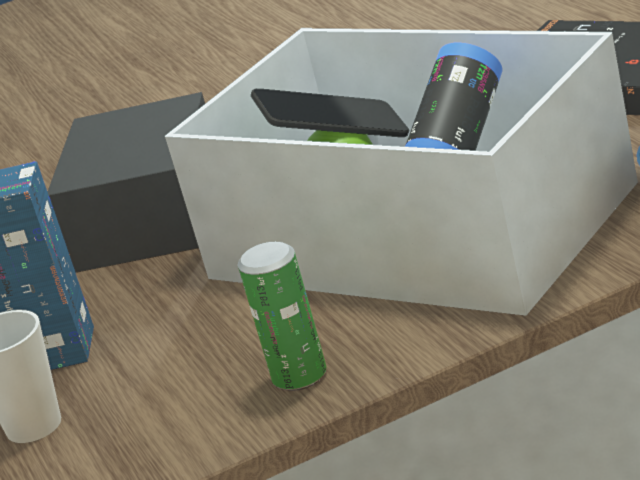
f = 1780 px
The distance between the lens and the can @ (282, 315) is 160 centimeters.
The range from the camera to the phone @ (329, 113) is 182 centimeters.
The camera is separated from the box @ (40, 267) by 173 centimeters.
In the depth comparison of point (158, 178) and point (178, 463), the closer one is point (178, 463).
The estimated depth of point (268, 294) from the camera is 159 centimeters.
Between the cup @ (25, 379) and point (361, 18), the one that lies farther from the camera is point (361, 18).
